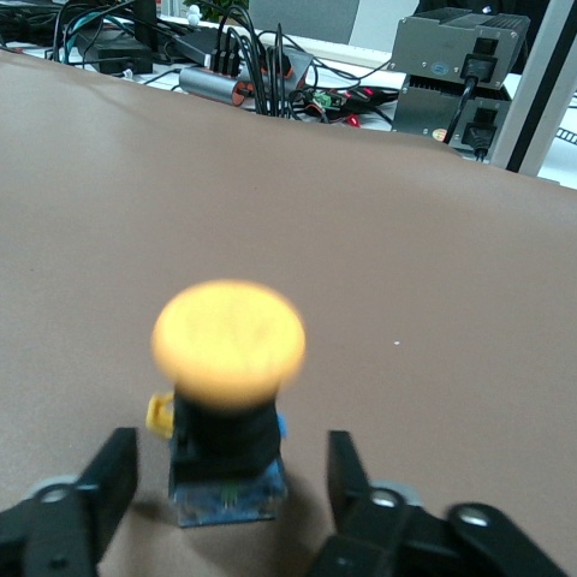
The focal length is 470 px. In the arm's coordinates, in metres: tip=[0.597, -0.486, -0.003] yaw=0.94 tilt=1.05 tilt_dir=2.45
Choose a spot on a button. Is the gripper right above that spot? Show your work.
Button: at (230, 362)
Where the gripper would land: (231, 469)
Gap right in the image: about -0.002 m
Gap up in the image: about -0.019 m, after correcting for the viewing angle (in raw pixels, the point is above the landing spot)
Image right, in the arm's axes = (cos(yaw), sin(yaw)) = (cos(0.94), sin(0.94)) = (0.590, 0.808)
Image up, in the arm's axes = (-sin(yaw), cos(yaw)) = (-0.808, 0.590)
Move = gap right * image right + gap up * image up = -0.002 * (0.590, 0.808) + (-0.019) * (-0.808, 0.590) = (0.014, -0.013) m
Goal = tip + move = (0.597, -0.486) + (0.014, -0.013) = (0.611, -0.499) m
Distance to move = sqrt(0.014^2 + (-0.013)^2) = 0.019 m
Lined up (within 0.02 m)? 0.019 < 0.02, so yes
